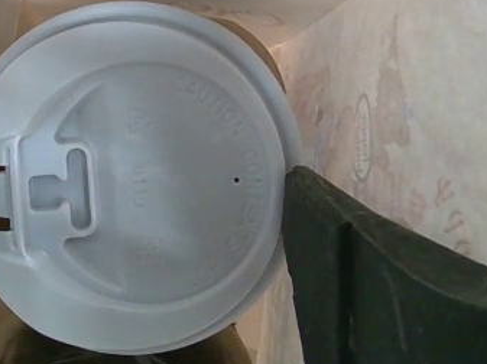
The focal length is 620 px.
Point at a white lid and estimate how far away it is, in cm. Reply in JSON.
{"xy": [130, 119], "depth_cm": 14.5}
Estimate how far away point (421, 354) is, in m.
0.070
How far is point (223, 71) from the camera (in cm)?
14.3
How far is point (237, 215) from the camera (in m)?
0.143
